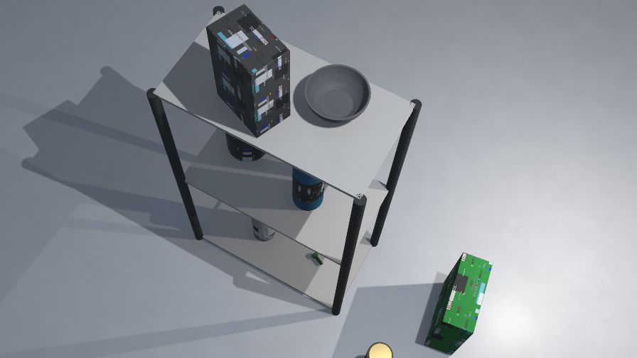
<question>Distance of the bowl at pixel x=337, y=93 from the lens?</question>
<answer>~1.1 m</answer>
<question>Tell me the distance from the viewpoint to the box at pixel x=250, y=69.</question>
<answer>~0.9 m</answer>
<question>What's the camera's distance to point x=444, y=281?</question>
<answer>~1.6 m</answer>
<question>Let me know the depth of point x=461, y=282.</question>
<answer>~1.4 m</answer>
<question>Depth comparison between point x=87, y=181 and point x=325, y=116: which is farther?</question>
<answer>point x=87, y=181</answer>
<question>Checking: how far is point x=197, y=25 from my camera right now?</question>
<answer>~1.9 m</answer>
